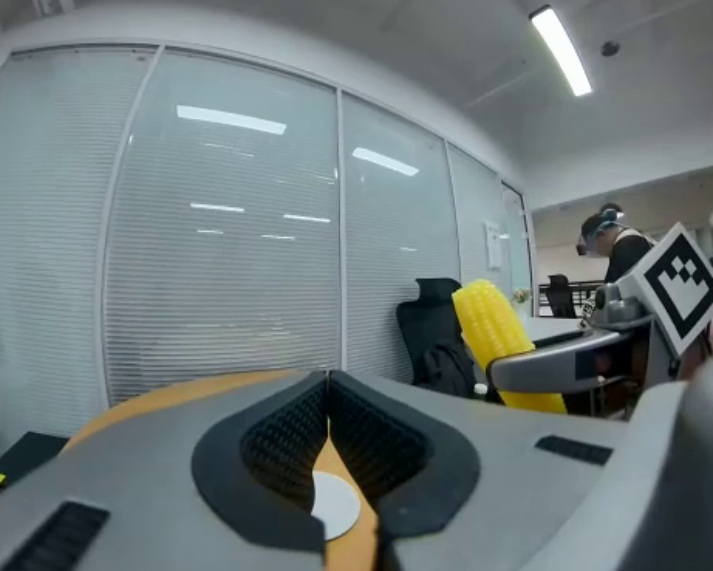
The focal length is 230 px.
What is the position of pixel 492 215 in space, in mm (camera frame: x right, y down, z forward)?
(1389, -672, 2159)

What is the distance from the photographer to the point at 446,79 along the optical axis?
192.6 centimetres

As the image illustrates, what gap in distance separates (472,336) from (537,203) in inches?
148.32

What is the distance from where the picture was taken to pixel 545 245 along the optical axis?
9.830 ft

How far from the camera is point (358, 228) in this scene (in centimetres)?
122.4

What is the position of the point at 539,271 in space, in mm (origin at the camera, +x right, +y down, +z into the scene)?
(2705, -150, 3058)

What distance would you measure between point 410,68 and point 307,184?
1.755 meters

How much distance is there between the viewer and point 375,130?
132.4cm

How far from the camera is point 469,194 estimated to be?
6.250 ft

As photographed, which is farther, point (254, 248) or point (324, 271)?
point (324, 271)

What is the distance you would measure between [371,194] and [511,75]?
2.594 meters

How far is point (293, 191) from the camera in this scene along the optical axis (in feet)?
3.383

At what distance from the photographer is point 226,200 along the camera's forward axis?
2.838 ft

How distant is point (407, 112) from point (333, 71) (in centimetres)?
65.8

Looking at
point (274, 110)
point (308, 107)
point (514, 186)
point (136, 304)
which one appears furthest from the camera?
point (514, 186)

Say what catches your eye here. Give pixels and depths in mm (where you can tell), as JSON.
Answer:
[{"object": "plate", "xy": [333, 505]}, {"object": "corn cob", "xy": [495, 328], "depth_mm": 190}]

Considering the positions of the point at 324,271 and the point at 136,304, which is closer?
the point at 136,304

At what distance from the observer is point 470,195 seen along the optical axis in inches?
75.62
